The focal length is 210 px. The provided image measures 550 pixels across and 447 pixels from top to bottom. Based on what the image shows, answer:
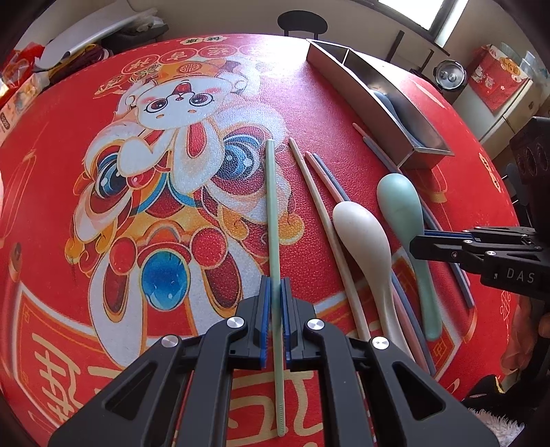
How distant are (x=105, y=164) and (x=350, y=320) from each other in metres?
0.244

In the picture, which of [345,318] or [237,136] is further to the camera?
[237,136]

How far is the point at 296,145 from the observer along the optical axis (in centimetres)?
17.7

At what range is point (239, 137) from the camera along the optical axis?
17.7 cm

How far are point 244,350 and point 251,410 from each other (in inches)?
2.81

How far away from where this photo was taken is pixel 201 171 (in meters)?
0.156

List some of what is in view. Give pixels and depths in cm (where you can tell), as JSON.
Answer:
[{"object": "green chopstick", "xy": [271, 206], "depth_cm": 15.1}, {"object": "red gift bag", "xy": [498, 79]}]

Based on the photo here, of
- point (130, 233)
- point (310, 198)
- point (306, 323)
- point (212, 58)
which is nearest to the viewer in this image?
point (306, 323)

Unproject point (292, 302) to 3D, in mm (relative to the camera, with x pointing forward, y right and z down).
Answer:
(98, 9, 35)

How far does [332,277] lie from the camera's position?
0.453 ft

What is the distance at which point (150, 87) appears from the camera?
0.656 feet

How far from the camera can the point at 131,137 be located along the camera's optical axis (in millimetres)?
162

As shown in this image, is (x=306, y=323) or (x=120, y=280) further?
(x=120, y=280)

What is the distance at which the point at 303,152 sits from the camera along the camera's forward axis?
0.590 feet

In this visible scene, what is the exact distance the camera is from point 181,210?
5.55 inches

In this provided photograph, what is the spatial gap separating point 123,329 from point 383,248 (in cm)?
18.3

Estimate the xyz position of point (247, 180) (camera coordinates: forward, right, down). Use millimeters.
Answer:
(159, -20, -37)

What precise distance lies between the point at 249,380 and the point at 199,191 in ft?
0.440
